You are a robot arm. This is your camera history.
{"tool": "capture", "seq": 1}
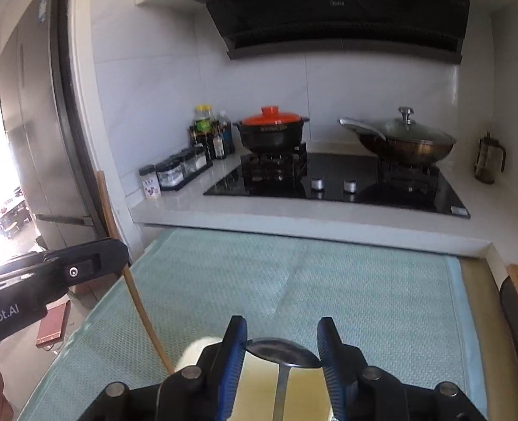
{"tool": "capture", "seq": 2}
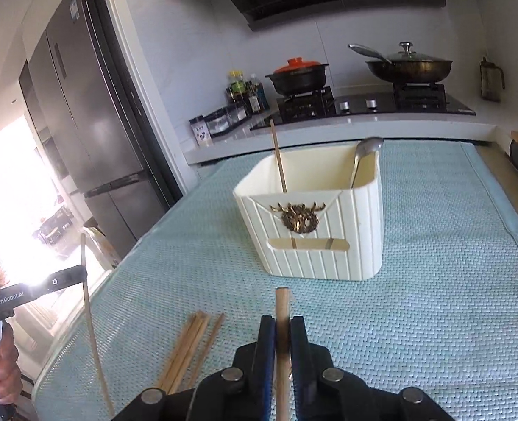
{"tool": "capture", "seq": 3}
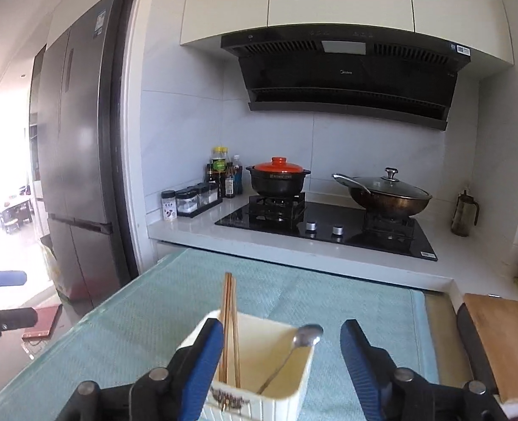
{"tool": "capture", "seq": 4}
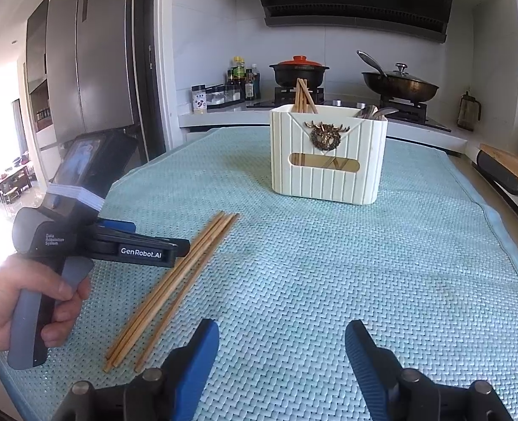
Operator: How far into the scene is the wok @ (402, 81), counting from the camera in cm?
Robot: Somewhere near 75.6 centimetres.
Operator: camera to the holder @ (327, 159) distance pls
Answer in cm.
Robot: The holder @ (327, 159) sits about 33.7 centimetres away.
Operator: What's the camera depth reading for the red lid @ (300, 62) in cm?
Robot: Its depth is about 93.8 centimetres.
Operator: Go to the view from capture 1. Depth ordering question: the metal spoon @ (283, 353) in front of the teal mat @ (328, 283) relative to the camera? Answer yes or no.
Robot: Yes
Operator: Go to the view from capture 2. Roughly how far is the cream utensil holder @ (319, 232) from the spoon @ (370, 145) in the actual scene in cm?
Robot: Somewhere around 13.1 centimetres.
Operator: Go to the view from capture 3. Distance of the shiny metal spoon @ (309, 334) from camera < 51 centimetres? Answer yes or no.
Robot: Yes
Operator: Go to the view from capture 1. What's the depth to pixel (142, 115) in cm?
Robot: Estimated at 80.4 centimetres.
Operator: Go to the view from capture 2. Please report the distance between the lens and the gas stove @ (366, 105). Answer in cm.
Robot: Roughly 77.5 centimetres.
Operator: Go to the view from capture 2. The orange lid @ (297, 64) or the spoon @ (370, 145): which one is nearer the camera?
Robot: That would be the spoon.
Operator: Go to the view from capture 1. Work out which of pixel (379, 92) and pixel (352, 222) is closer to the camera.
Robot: Pixel (352, 222) is the nearer one.
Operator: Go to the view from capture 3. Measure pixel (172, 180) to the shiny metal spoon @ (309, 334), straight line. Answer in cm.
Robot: Roughly 88.7 centimetres in a straight line.
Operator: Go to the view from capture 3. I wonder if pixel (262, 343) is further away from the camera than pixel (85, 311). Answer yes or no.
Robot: No
